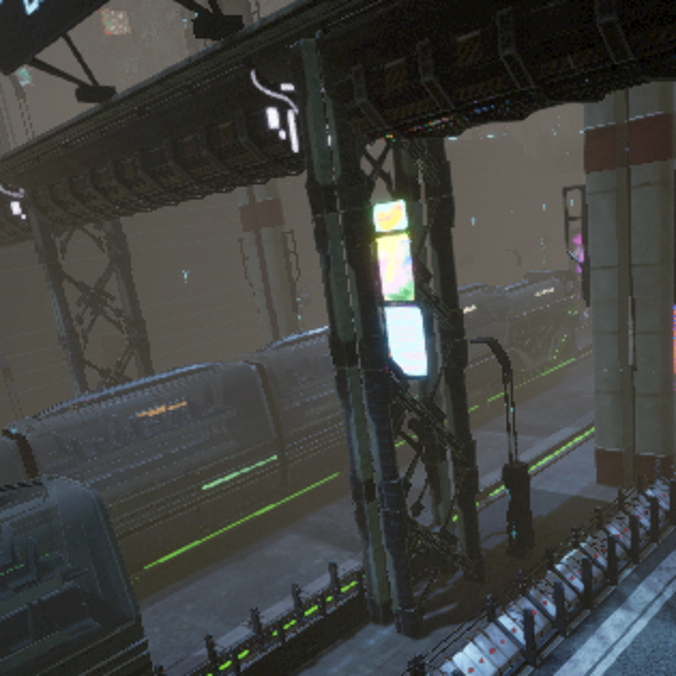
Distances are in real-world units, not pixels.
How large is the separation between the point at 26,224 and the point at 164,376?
7140 millimetres

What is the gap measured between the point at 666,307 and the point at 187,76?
13.3m

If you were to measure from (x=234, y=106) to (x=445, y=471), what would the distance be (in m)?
9.24

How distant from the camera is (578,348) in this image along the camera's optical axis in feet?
137

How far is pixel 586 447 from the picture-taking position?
24375mm

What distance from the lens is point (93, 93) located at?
15.3m

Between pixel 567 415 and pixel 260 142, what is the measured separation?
22.7m

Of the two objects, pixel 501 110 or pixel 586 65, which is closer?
pixel 586 65

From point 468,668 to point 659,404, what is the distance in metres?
10.5

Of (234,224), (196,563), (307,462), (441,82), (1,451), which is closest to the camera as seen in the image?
(441,82)

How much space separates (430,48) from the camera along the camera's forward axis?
35.0ft

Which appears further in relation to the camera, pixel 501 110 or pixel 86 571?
pixel 86 571

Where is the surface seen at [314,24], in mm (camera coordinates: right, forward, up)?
(-429, 12515, 5191)

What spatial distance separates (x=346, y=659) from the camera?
545 inches

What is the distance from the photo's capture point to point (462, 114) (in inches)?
447

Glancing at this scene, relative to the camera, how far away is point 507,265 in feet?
217

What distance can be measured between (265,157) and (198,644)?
39.6 ft

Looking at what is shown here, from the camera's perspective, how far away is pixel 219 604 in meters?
18.9

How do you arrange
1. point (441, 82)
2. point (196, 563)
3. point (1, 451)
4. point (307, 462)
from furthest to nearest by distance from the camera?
point (307, 462) → point (196, 563) → point (1, 451) → point (441, 82)

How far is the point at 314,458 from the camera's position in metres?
24.9

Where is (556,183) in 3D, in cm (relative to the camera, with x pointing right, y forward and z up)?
(2169, 7215, 1474)

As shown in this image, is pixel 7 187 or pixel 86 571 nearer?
pixel 86 571

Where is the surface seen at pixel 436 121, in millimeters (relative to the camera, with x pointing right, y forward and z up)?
(1581, 11830, 3409)
